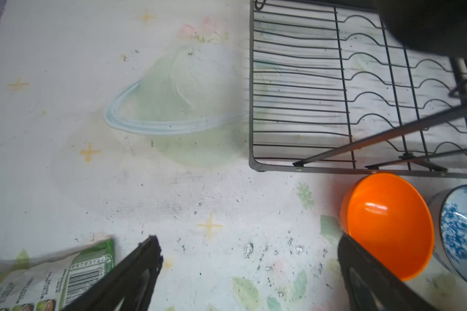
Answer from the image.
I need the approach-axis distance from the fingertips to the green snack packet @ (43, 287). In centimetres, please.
4.6 cm or so.
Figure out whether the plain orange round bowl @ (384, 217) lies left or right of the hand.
It's right for the plain orange round bowl @ (384, 217).
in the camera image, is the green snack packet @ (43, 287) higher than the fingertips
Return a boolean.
False.
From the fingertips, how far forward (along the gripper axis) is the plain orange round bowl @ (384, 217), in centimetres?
About 12.2 cm, forward only.
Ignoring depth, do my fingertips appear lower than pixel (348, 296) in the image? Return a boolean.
False.
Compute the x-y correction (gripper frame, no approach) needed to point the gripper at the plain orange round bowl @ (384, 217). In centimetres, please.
To center the plain orange round bowl @ (384, 217) on the tool axis, the gripper moves 19.4 cm to the right and 11.5 cm down.
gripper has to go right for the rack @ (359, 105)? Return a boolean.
True
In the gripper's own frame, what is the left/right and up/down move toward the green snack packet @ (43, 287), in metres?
In the gripper's own frame, pointing the fingers straight at the green snack packet @ (43, 287) calls for a shift of 0.212 m to the left and 0.122 m down.
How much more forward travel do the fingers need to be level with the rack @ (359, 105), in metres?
0.236 m more.
